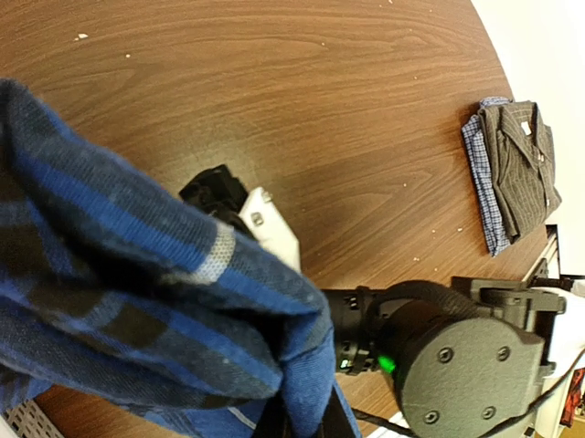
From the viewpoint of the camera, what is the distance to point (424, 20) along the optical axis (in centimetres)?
39.6

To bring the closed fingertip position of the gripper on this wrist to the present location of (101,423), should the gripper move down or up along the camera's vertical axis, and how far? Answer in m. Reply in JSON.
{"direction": "down", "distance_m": 0.122}

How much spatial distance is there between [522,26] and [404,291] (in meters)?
0.706

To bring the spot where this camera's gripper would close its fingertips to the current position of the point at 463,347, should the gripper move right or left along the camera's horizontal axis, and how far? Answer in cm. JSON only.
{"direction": "right", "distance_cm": 5.9}

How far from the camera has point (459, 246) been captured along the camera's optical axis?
397 millimetres

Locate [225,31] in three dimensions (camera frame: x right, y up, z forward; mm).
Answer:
(-75, 197, 258)

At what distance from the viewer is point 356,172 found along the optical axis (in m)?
0.319

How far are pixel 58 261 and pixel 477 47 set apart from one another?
688 millimetres

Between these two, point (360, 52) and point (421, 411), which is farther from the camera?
point (360, 52)

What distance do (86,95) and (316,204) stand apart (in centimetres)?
23.9

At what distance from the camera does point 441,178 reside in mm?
383

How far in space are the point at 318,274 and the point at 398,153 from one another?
0.175 meters

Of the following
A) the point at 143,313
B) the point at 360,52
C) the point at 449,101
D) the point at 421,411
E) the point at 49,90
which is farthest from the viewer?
the point at 449,101

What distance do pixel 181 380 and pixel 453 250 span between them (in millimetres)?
403

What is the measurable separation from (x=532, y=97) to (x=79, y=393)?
896 mm

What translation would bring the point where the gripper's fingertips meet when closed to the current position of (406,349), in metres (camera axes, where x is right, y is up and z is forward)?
(0.040, 0.006, 0.015)

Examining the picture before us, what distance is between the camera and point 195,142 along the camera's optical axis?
24.7cm

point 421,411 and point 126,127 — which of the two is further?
point 126,127

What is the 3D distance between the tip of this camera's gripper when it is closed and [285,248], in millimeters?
63

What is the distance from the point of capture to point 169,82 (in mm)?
236

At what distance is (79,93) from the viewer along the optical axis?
200 mm

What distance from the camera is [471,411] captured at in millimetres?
94

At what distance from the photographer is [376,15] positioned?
0.348m

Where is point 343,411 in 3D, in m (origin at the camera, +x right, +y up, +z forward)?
(0.011, -0.047, 0.069)

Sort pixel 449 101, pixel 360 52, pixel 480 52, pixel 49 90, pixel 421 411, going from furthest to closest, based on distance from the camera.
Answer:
pixel 480 52
pixel 449 101
pixel 360 52
pixel 49 90
pixel 421 411

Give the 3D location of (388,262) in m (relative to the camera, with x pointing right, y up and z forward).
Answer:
(0.100, -0.039, 0.336)

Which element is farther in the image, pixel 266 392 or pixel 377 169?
pixel 377 169
